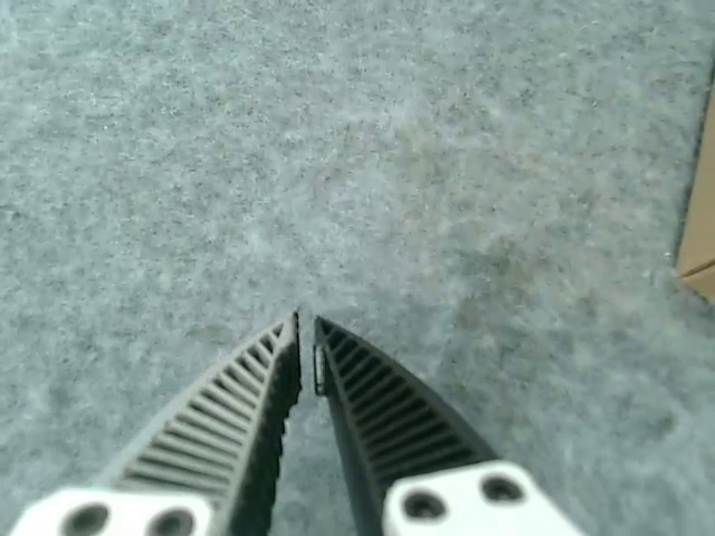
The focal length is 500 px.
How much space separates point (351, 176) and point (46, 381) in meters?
0.119

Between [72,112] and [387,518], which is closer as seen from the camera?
[387,518]

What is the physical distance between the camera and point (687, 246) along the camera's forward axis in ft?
0.593

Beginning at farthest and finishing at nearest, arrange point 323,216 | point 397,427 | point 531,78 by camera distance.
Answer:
point 531,78
point 323,216
point 397,427

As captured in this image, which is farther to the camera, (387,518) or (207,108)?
(207,108)

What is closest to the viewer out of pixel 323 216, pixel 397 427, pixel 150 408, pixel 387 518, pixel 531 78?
pixel 387 518

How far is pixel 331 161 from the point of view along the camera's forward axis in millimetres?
189

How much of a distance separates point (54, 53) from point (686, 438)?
26.7 cm

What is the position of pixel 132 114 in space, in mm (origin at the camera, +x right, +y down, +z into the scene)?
(-84, -59, 191)

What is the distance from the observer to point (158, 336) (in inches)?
6.25

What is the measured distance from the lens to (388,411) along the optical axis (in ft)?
0.310

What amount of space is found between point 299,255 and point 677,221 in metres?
0.142

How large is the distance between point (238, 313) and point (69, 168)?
0.271ft

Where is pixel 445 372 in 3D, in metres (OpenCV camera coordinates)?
(0.028, 0.033, 0.161)

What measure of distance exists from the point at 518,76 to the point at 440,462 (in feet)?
0.594

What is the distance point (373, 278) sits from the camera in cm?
17.2

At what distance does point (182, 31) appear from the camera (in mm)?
209

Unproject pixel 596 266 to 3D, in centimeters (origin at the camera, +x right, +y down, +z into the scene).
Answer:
(8.5, -0.2, 18.0)

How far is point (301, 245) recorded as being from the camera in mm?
175

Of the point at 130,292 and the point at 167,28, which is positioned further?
the point at 167,28

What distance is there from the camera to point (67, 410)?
14.8 centimetres

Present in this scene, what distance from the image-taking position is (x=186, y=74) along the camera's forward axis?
200 mm

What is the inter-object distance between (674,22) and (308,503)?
260 mm
